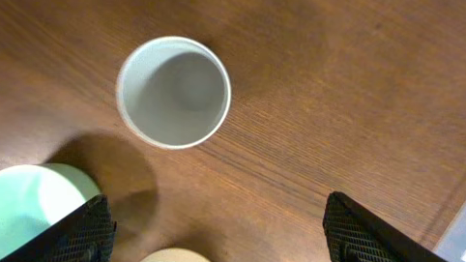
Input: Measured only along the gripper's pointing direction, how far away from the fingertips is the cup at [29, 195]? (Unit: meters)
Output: 0.177 m
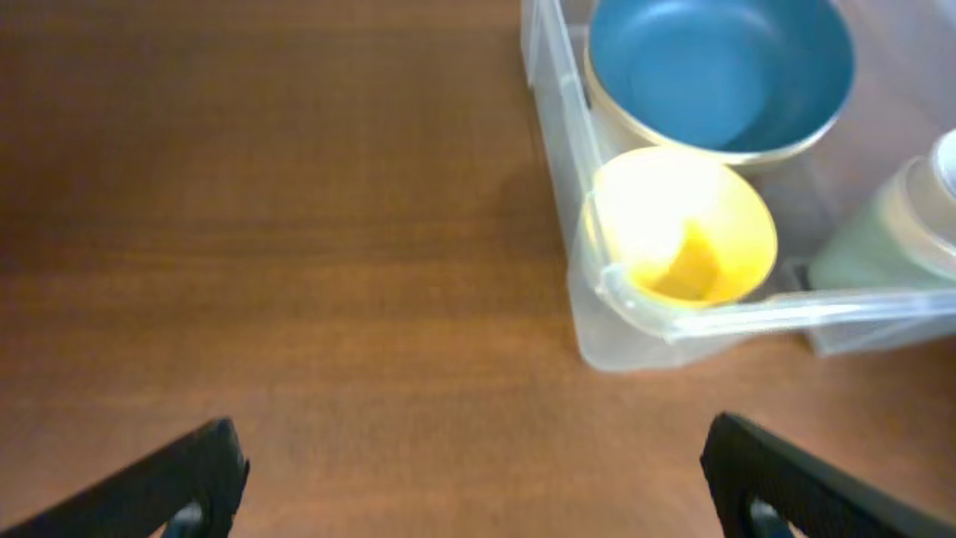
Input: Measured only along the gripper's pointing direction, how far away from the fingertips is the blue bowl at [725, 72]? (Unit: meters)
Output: 0.390 m
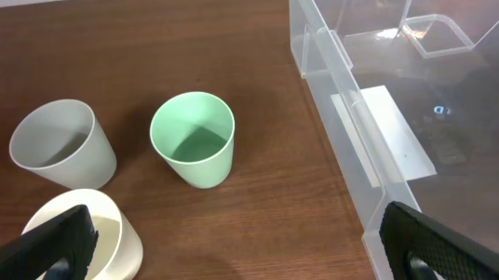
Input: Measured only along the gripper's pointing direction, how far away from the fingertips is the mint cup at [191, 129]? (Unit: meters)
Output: 0.219 m
